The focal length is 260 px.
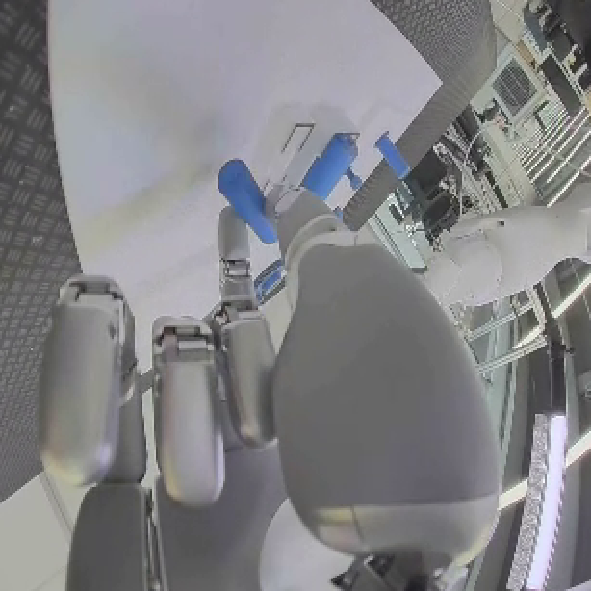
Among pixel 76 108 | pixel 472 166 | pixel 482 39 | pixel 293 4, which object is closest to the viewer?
pixel 76 108

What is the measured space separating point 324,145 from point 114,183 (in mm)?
126

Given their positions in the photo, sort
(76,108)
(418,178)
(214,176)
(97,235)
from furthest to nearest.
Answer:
(418,178) > (214,176) > (97,235) > (76,108)

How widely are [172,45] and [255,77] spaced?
0.045 meters

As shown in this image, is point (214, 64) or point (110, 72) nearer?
point (110, 72)

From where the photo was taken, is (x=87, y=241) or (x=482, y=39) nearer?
(x=87, y=241)

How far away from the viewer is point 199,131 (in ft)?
0.348

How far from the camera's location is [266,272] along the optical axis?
0.377m

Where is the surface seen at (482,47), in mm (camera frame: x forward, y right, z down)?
(249, 271, -282)

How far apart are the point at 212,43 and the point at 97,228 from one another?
8.6 centimetres

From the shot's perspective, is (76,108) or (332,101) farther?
(332,101)

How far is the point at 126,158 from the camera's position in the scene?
0.088 metres

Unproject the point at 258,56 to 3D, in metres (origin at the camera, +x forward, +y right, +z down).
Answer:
(0.095, -0.016, -0.084)

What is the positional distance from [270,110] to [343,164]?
0.207ft

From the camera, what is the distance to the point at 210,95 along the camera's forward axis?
3.75 inches

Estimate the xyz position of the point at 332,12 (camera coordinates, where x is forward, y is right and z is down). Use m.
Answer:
(0.097, 0.019, -0.110)

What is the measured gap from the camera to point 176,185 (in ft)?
0.400

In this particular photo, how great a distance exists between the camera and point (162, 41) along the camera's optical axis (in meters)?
0.064

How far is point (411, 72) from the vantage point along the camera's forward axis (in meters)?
0.189

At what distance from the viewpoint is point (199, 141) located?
4.35 inches

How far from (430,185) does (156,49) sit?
6.194ft

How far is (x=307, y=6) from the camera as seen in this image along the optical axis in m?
0.087

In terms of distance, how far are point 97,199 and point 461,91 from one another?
0.528 metres
